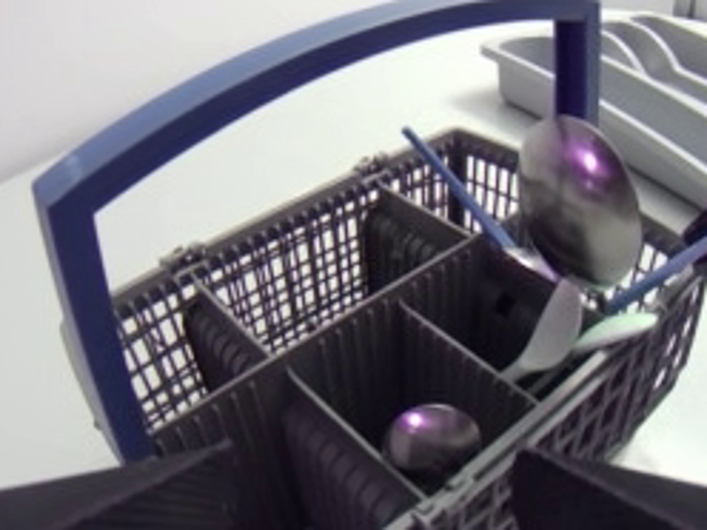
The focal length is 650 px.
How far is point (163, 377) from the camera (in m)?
0.271
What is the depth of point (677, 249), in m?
0.255
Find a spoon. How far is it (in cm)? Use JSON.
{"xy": [431, 443], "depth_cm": 17.8}
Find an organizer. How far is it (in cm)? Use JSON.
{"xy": [349, 314], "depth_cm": 22.9}
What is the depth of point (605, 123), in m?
0.504
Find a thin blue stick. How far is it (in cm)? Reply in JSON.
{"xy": [454, 186], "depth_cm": 26.3}
